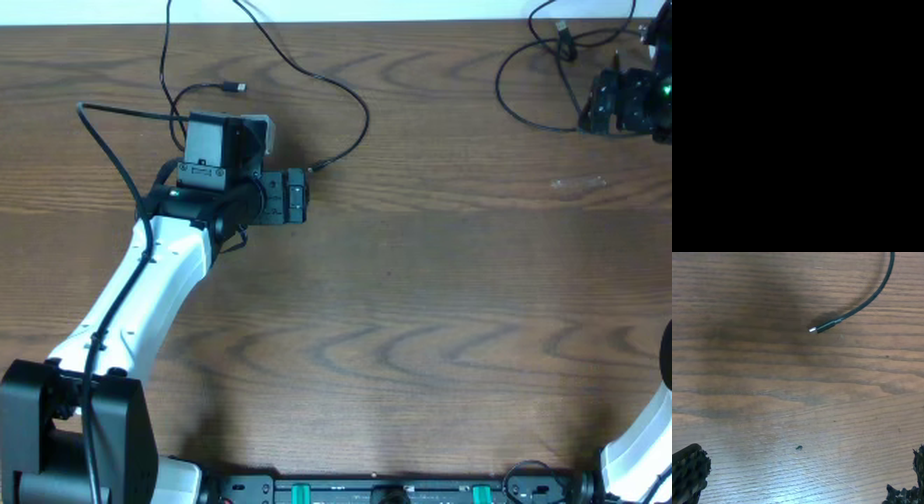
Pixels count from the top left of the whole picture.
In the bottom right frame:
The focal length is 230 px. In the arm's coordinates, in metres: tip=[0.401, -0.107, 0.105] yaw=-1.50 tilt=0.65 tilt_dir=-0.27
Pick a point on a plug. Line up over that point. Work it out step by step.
Plug: pixel (813, 330)
Spot straight below the gripper: (780, 434)
Offset right in the picture ≈ 0.027 m
Offset up in the picture ≈ 0.097 m
Picture right, in the arm's axes = (cos(yaw), sin(yaw)) = (cos(-1.50), sin(-1.50)) = (0.071, -0.997)
Picture up, in the arm's axes = (-sin(yaw), cos(yaw)) = (0.997, 0.071)
Move = offset right × picture right + offset up × picture up = 0.027 × (0.071, -0.997) + 0.097 × (0.997, 0.071) = (0.099, -0.020) m
Target = tip + move = (0.401, -0.107) + (0.099, -0.020) = (0.500, -0.127) m
Distance to move = √(0.099² + (-0.020)²) = 0.101 m
Lined up already (within 0.02 m)? 0.101 ≥ 0.02, so no
